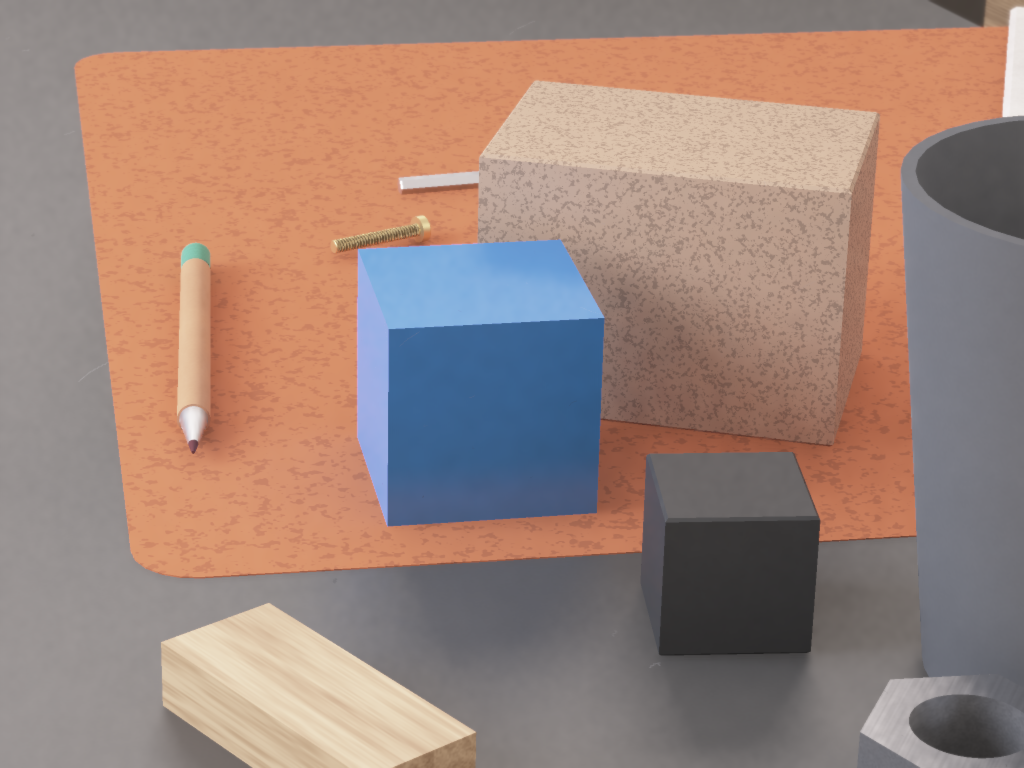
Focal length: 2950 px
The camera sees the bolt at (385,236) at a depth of 33.3 inches.
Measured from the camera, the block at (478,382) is 26.6 inches away.
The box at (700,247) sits 28.3 inches from the camera.
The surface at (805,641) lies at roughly 25.0 inches from the camera.
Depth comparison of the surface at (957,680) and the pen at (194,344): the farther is the pen at (194,344).
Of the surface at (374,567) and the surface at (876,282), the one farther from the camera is the surface at (876,282).
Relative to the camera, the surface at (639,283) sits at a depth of 28.6 inches.
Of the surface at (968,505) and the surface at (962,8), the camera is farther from the surface at (962,8).
